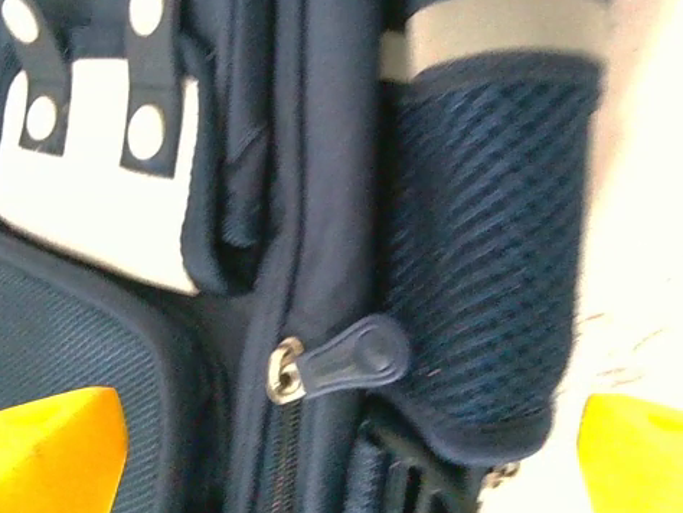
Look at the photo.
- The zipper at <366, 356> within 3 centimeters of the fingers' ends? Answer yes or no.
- Yes
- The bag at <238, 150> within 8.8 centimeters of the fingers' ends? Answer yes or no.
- Yes
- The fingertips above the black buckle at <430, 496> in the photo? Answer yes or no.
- Yes
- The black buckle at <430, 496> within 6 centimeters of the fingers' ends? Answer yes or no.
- Yes
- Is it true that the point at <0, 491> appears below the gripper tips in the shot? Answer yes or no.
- Yes
